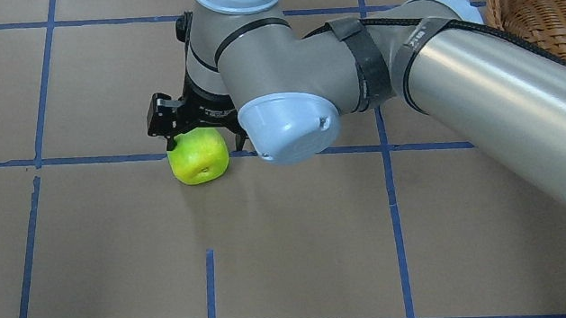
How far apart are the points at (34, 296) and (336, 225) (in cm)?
40.6
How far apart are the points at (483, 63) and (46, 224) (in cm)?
60.1
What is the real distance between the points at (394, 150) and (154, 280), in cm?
37.6
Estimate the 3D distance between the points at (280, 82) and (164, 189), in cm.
38.2
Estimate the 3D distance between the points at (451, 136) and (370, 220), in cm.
17.1
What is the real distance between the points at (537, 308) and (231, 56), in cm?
53.0
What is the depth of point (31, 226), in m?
0.861
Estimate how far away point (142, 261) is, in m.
0.828
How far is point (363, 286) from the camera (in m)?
0.798
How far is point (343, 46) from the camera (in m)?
0.525
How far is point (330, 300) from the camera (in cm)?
79.4
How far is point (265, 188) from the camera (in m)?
0.861
